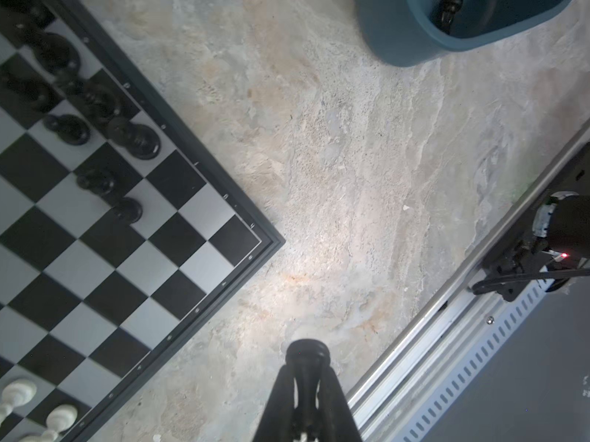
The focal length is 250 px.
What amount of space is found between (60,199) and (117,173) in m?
0.04

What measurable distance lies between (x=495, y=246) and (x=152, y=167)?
0.35 m

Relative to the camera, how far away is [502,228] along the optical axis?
284mm

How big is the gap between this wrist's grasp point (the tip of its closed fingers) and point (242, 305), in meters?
0.14

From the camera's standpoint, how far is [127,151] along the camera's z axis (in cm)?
16.2

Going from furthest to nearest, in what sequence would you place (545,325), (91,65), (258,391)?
(545,325)
(258,391)
(91,65)

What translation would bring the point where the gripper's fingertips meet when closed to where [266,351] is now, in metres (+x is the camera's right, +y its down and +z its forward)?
(-0.029, 0.060, 0.138)

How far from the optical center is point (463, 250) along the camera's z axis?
27.7 centimetres

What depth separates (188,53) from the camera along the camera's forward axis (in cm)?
18.2

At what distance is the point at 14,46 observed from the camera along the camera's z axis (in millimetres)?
142

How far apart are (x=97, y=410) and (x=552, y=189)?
0.49m

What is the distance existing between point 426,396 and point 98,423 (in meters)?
0.33

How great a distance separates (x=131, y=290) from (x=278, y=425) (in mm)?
157

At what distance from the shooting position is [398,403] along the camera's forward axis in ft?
0.92

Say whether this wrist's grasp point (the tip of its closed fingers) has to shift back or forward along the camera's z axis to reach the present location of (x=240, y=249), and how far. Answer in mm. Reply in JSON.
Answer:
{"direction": "forward", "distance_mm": 98}

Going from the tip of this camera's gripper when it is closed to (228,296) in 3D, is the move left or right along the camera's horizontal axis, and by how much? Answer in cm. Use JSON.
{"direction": "left", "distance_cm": 5.3}

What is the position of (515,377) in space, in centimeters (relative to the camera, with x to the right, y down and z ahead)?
(30.9, 20.4, 32.6)

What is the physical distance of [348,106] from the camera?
0.22 metres

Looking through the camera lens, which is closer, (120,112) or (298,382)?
(298,382)

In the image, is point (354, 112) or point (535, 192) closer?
point (354, 112)

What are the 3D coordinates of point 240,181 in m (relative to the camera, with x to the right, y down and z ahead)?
(-0.044, -0.029, 0.202)

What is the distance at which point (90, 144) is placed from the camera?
0.512 ft

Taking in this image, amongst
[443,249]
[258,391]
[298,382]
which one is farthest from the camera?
[443,249]

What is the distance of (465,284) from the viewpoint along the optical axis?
0.28 meters

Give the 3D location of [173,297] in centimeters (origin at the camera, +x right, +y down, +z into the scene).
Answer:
(-8.9, 5.2, 18.1)

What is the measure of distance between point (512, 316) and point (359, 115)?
1.026 feet

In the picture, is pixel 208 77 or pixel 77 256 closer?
pixel 77 256
